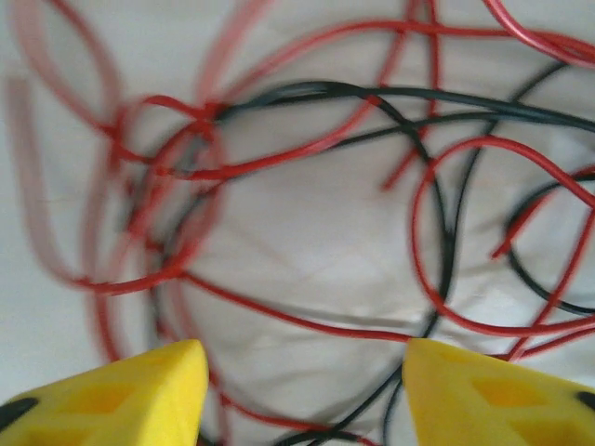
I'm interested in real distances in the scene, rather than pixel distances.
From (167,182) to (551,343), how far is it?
159 millimetres

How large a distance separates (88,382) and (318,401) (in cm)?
10.4

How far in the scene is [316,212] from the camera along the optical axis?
133mm

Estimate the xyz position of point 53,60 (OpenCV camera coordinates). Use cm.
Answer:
(-8.2, -5.4, 12.1)

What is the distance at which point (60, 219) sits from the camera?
5.25 inches

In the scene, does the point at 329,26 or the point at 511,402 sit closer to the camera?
the point at 511,402

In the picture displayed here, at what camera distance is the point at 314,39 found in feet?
0.392

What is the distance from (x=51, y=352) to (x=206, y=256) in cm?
7.7

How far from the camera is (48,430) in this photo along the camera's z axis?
0.059 meters

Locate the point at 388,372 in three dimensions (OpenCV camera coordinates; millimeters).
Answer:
(37, 61, 148)

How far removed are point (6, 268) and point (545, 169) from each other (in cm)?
19.9

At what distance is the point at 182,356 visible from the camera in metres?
0.081

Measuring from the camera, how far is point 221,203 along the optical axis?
0.433ft

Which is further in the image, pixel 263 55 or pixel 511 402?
pixel 263 55

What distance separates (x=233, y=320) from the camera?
0.143 meters

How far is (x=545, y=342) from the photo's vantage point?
14.4cm
